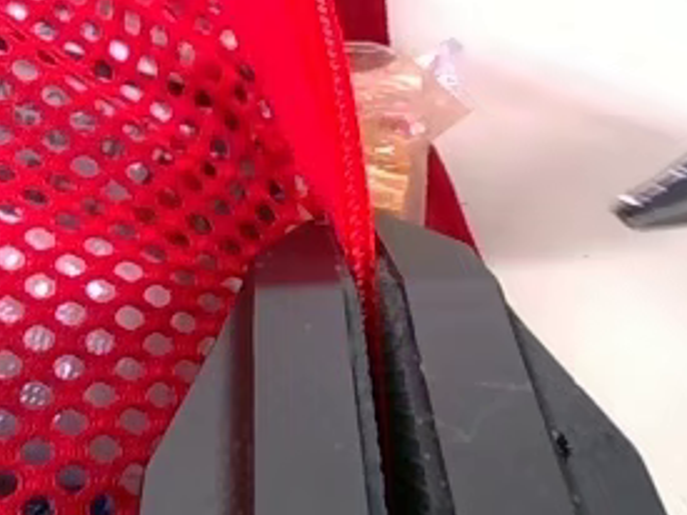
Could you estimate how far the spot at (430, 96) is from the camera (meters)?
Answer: 0.158
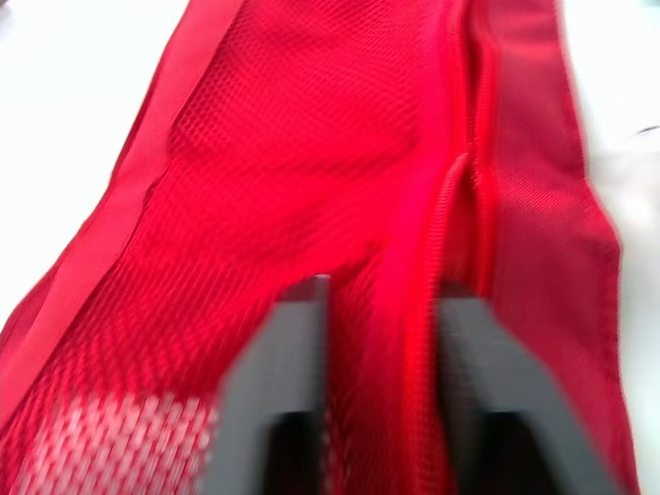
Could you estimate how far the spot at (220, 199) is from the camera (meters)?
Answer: 0.123
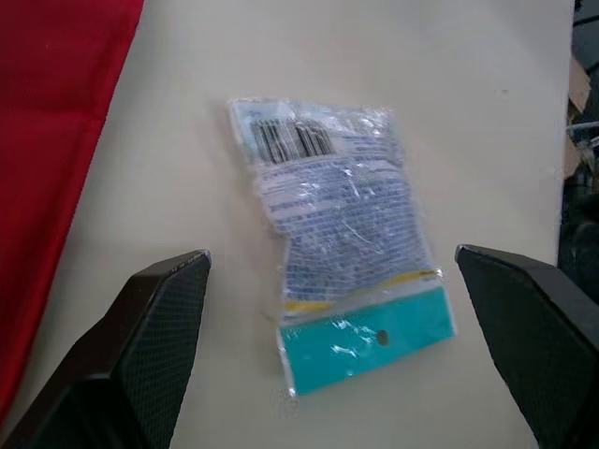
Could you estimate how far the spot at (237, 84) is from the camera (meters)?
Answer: 0.124
